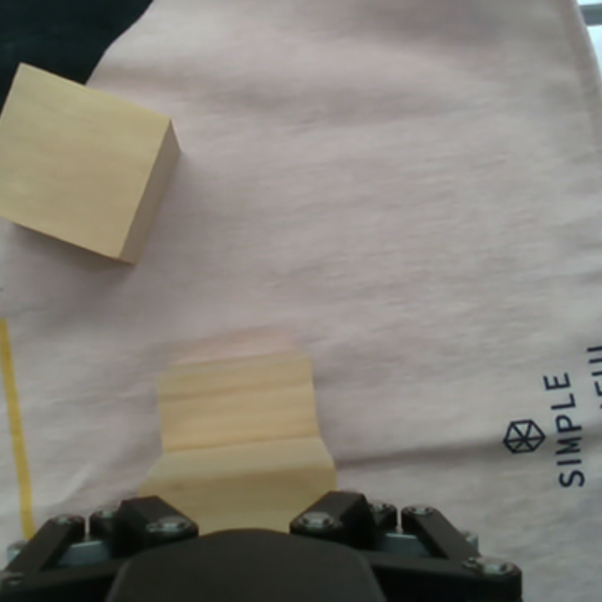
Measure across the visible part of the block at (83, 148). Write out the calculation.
Actual span ≈ 5.7 cm
Endpoints: (51, 235), (104, 94)
Apparent span = √((104 − 51)² + (235 − 94)²) = 151 px
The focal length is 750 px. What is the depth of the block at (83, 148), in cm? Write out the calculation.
Distance = focal length × actual span ÷ apparent span = 750 × 5.7 ÷ 151 = 28.3 cm
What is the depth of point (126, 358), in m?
0.344
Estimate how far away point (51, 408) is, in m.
0.343
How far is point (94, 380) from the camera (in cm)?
34.4
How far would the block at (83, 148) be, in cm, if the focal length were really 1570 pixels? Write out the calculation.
Distance = focal length × actual span ÷ apparent span = 1570 × 5.7 ÷ 151 = 59.3 cm
